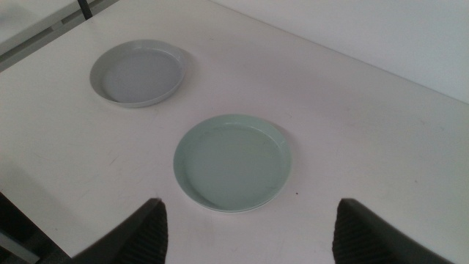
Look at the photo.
width across the mint green bowl (centimetres) = 18.2
